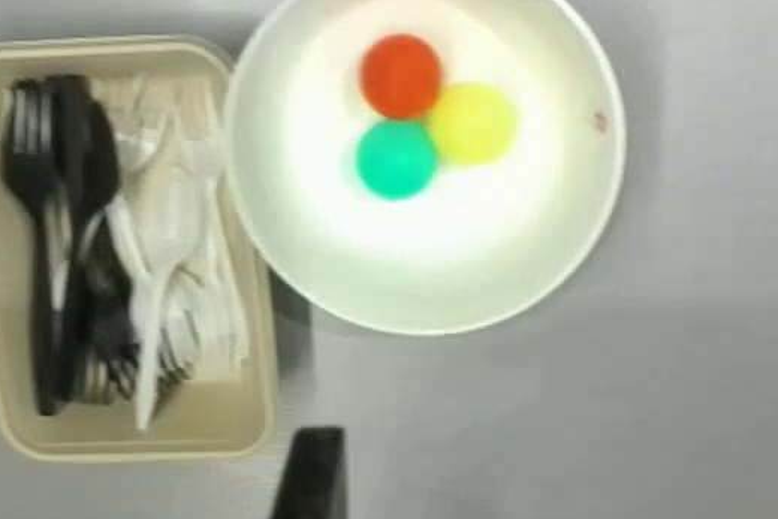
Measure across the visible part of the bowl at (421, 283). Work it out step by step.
Actual span ≈ 18.0 cm
Opposite edges: (225, 139), (626, 139)
Apparent span = 626 - 225 = 401 px
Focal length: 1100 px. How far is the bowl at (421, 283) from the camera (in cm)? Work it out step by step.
Depth = focal length × actual span / apparent span = 1100 × 18.0 / 401 = 49.4 cm
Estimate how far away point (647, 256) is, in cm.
58.1
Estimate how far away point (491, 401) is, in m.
0.620
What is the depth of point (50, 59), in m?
0.511
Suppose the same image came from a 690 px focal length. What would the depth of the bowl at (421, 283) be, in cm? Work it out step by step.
Depth = focal length × actual span / apparent span = 690 × 18.0 / 401 = 31.0 cm
